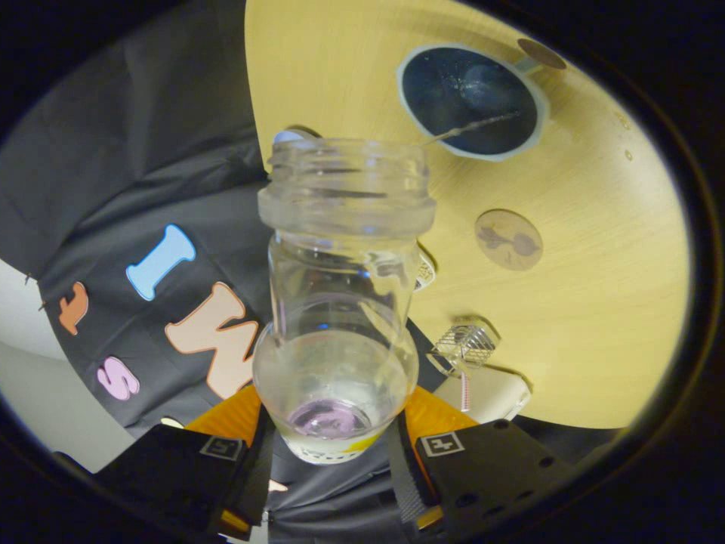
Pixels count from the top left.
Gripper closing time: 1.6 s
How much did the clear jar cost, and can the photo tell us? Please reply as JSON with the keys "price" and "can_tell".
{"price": null, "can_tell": false}
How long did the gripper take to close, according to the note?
The gripper took 1.6 s to close.
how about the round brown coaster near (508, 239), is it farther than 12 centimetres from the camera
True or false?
True.
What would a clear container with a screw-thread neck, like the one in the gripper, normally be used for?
Holding food or liquids
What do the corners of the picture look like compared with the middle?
Dark, nearly black
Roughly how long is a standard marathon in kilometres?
A standard marathon is about 42.2 kilometres long.
